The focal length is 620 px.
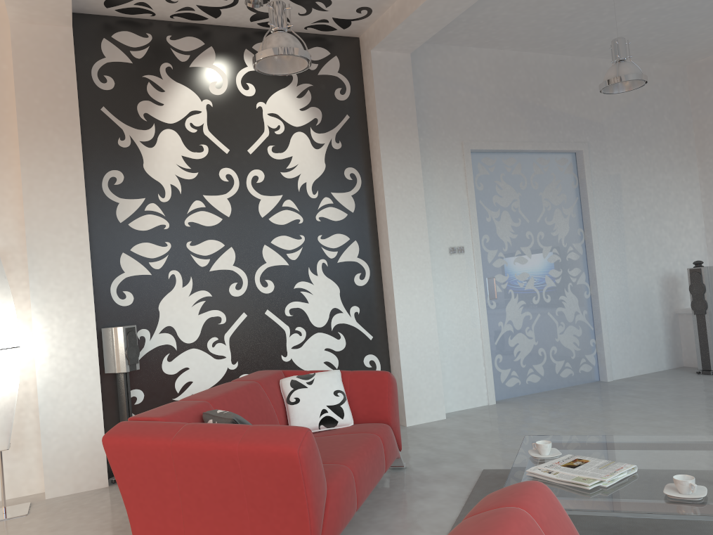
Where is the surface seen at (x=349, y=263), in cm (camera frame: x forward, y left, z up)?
(548, 6, 4)

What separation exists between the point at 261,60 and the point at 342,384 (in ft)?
7.12

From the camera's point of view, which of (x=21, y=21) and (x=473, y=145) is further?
(x=473, y=145)

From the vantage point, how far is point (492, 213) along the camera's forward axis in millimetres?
6259

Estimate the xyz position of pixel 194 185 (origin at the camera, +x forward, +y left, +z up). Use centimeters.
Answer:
(498, 130, 66)

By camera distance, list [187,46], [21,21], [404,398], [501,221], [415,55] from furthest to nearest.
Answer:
[501,221]
[415,55]
[404,398]
[187,46]
[21,21]

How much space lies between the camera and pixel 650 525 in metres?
2.89

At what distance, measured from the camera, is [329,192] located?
5451 mm

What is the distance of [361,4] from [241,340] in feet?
9.44

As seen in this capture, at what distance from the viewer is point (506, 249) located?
6296mm

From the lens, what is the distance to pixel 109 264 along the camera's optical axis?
4.68 meters

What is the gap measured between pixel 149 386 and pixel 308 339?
51.7 inches

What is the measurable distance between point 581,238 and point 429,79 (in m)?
2.41

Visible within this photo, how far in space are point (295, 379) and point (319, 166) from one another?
2.19m

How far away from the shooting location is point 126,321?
470 centimetres

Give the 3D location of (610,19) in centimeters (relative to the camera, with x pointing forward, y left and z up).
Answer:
(581, -237, 231)

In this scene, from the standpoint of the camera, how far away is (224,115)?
5118mm

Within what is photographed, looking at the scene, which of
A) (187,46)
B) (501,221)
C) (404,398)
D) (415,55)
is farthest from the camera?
(501,221)

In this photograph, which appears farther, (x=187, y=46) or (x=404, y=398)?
(x=404, y=398)

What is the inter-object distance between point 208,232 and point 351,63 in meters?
2.03

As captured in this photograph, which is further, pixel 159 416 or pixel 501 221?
pixel 501 221

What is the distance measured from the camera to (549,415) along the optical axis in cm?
529

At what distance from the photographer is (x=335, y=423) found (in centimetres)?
379
